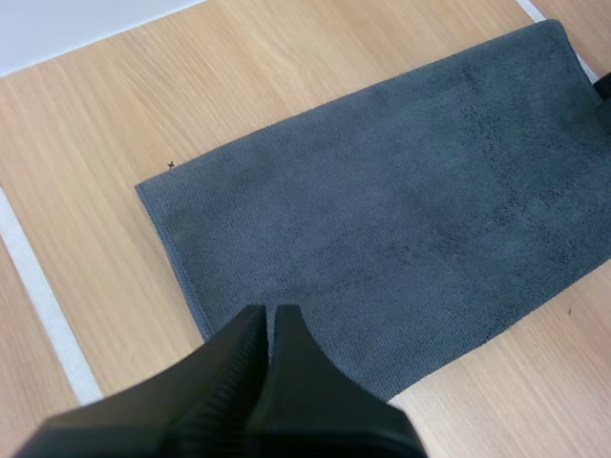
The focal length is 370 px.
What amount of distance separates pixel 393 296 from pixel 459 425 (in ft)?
0.287

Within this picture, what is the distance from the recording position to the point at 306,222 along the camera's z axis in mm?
248

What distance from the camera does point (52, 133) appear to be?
0.248 meters

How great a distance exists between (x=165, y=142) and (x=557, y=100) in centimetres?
29.7

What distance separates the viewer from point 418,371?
9.00 inches

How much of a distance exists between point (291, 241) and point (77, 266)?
0.133 metres

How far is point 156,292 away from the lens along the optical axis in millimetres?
229

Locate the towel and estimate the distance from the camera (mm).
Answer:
(401, 220), 253 mm

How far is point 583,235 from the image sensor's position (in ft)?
0.859

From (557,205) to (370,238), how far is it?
14.1 cm

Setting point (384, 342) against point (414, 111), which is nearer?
point (384, 342)

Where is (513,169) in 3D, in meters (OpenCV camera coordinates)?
(0.150, -0.042, 0.274)

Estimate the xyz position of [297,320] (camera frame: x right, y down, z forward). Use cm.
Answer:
(-0.4, 2.8, 11.0)

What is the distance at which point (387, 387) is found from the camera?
8.75 inches

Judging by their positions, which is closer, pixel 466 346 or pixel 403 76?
pixel 466 346

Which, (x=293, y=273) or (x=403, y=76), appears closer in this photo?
(x=293, y=273)

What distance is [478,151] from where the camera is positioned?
277 millimetres

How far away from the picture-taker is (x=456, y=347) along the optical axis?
0.776ft
